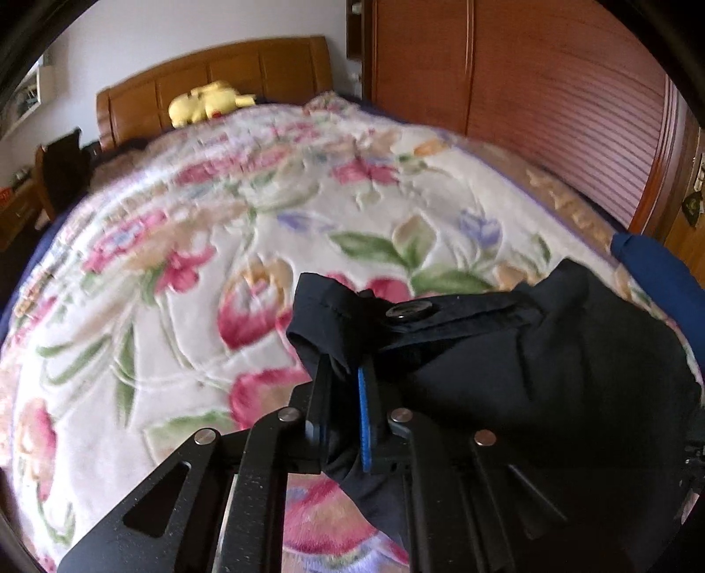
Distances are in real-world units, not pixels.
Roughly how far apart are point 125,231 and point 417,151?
0.66 m

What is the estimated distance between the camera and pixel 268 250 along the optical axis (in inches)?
13.48

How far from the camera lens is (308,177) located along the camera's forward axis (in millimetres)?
493

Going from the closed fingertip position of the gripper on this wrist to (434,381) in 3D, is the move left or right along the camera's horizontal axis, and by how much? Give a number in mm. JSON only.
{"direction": "right", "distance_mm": 49}

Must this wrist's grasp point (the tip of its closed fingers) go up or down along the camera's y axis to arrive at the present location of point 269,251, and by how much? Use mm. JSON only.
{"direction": "up", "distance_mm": 93}

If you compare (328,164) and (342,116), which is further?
(342,116)

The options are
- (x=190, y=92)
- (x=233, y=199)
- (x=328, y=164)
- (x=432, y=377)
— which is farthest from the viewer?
(x=190, y=92)

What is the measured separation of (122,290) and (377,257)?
367 mm

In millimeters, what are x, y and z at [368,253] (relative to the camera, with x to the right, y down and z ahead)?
(28, -53, 335)

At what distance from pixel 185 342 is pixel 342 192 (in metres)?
0.34

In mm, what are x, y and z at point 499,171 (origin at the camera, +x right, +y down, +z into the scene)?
(311, -252, 443)

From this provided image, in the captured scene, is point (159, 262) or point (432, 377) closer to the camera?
point (432, 377)

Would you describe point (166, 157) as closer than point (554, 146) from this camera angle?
No

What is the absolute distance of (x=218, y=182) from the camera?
1.769 feet

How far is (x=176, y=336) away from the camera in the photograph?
250 millimetres

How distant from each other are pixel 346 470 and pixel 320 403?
4.9 cm

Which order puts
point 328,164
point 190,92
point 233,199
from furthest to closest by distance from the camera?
1. point 190,92
2. point 328,164
3. point 233,199

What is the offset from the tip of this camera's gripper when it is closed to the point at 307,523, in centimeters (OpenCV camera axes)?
(-2.6, 12.2, 0.8)

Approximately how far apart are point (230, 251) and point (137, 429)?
25.3cm

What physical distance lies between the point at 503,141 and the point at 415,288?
2.375 feet

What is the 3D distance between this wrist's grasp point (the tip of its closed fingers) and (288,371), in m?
0.11

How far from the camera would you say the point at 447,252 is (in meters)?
0.34

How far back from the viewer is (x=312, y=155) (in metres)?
0.59

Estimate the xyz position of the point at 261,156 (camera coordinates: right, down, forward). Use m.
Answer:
(-0.229, -0.381, 0.649)

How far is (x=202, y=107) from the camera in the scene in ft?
3.14

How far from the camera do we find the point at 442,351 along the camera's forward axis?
148 mm

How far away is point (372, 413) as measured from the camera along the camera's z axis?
0.08m
